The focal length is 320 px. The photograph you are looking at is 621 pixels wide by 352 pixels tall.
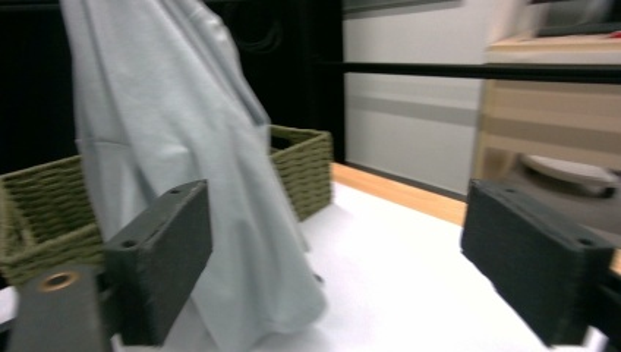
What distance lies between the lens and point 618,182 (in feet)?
4.75

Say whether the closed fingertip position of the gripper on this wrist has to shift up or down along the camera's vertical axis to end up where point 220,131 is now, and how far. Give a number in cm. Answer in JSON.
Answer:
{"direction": "up", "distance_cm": 4.0}

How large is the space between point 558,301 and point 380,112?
168.9cm

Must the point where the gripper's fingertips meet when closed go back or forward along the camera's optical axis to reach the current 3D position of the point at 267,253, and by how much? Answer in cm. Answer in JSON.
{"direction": "forward", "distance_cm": 14.9}

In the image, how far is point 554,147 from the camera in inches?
48.65

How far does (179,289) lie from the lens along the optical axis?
0.08 metres

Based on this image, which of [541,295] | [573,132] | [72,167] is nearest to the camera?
[541,295]

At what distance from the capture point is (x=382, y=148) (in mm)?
1743

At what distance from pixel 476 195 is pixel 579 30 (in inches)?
66.85

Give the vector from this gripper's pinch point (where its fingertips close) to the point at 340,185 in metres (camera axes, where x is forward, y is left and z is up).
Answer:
(0.457, -0.046, -0.011)

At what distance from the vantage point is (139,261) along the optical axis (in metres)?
0.06

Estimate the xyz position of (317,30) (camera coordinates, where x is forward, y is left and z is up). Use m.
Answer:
(1.505, -0.034, 0.690)

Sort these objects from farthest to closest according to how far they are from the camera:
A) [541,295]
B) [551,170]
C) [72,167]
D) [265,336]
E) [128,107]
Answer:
[551,170] > [72,167] > [265,336] > [128,107] > [541,295]

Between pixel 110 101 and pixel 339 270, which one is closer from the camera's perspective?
pixel 110 101

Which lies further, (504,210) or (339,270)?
(339,270)

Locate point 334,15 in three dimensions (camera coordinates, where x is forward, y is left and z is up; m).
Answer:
(1.445, -0.113, 0.730)

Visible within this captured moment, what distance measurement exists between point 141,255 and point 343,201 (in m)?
0.47

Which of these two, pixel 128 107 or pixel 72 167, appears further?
pixel 72 167

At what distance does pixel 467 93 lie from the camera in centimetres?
136.4

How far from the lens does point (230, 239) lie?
0.25m

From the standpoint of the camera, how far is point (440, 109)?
1466mm

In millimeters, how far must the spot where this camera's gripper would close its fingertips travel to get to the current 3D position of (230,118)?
158

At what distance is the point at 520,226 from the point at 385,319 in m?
0.27

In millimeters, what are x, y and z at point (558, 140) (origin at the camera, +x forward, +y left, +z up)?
(1215, -958, 137)

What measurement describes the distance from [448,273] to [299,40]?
1373 millimetres

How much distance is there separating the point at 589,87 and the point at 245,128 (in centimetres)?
134.6

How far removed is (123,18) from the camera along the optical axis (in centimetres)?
23.2
